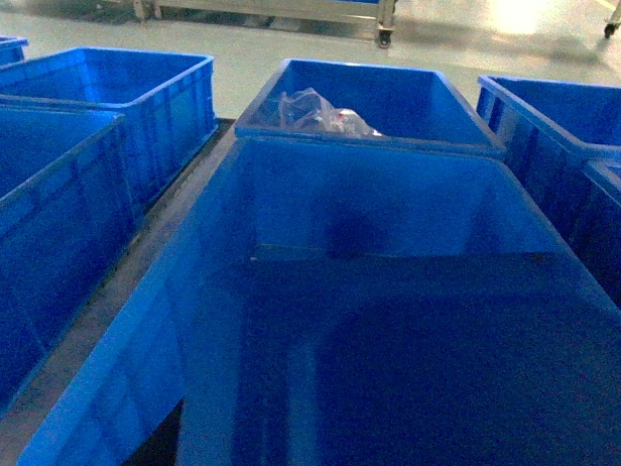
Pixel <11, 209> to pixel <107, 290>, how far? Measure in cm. Pixel <11, 209> and pixel <107, 290> sit about 15.4 centimeters from each other.
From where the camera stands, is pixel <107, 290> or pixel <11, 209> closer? Out of pixel <107, 290> and pixel <11, 209>, closest to the camera is pixel <11, 209>.
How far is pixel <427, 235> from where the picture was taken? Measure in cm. From the lens, pixel <427, 235> is about 54.3 centimeters away.
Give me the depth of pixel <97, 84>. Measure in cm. The camera depth at pixel <97, 84> is 96.6 centimeters.
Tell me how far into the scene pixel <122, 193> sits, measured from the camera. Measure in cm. The range from the camera to pixel <122, 193> is 55.2 centimeters.
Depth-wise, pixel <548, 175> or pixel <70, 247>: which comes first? Measured from the camera, the closer of pixel <548, 175> and pixel <70, 247> is pixel <70, 247>.
